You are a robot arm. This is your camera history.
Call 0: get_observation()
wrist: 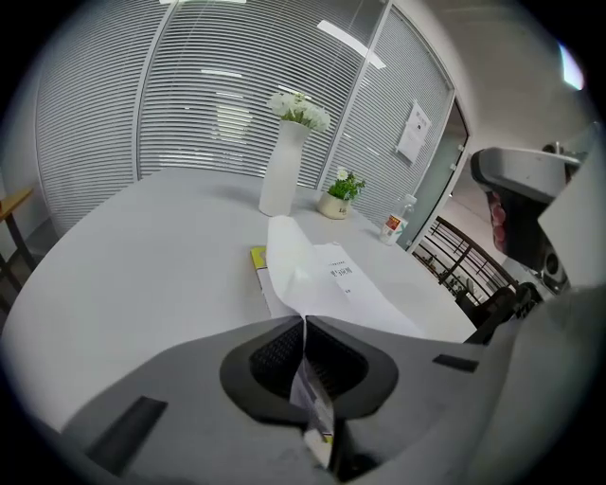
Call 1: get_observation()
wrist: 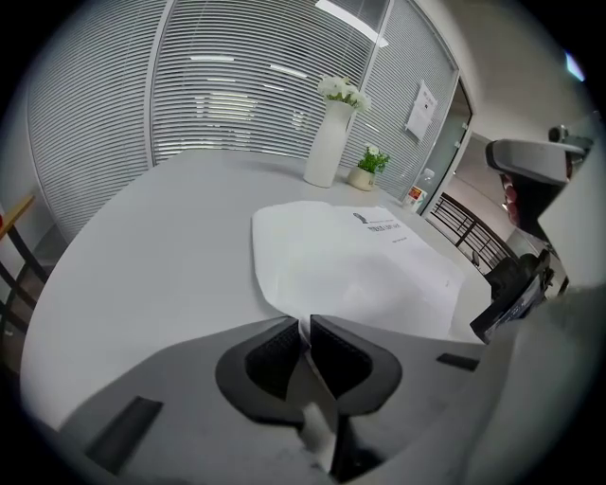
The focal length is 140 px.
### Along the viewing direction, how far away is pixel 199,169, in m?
It's 0.333 metres away.

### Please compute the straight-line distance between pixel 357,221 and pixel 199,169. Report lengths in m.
Somewhere around 0.450 metres.

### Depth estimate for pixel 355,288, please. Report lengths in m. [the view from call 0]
Its depth is about 0.226 metres.

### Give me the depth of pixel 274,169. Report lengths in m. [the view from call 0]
About 0.324 metres.

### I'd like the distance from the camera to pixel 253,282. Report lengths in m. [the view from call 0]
I'd estimate 0.194 metres.

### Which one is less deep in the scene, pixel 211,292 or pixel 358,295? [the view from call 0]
Pixel 211,292.

